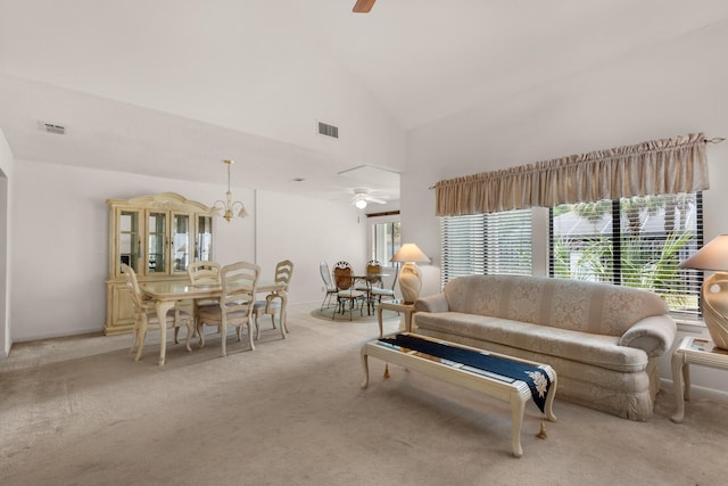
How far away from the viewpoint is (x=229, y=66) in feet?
10.9

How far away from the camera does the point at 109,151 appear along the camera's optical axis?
412 cm

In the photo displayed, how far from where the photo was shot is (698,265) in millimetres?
2334

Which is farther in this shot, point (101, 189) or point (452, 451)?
point (101, 189)

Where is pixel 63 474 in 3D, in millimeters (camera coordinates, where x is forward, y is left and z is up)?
(1791, 1574, -1208)

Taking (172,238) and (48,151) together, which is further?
(172,238)

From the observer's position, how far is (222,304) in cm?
382

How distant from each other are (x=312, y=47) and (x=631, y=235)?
381cm

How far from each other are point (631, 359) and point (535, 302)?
1.11 meters

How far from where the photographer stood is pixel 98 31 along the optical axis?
8.87 feet

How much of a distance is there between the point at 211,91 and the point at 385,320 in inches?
160

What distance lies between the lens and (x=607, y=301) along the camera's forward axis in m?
2.99

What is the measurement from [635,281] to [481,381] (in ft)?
7.15

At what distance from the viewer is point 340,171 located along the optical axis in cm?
516

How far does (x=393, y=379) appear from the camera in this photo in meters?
3.08

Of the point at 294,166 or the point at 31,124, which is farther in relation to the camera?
the point at 294,166

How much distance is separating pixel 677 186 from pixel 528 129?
1514mm

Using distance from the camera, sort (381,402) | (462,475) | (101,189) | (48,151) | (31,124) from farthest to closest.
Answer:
(101,189) > (48,151) > (31,124) > (381,402) > (462,475)

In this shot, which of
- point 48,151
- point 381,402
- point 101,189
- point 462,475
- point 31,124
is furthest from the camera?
point 101,189

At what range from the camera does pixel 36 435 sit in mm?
2170

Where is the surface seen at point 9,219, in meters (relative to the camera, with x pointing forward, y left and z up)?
(3.80, 3.93, 0.27)

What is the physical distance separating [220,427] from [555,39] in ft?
14.2

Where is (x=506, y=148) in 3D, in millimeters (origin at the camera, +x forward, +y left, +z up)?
(4062, -1694, 1120)
